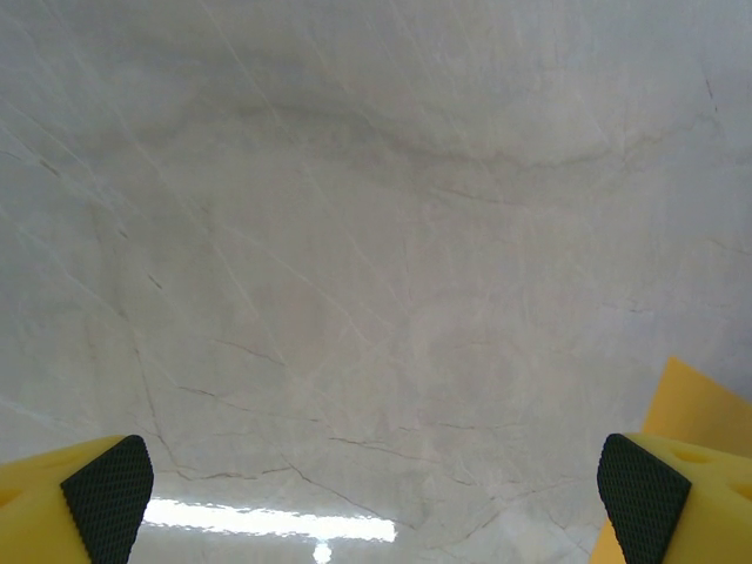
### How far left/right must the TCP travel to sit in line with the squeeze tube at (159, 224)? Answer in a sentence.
I can't see the squeeze tube here.

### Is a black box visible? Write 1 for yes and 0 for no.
0

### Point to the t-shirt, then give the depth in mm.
The camera can't see the t-shirt from here.

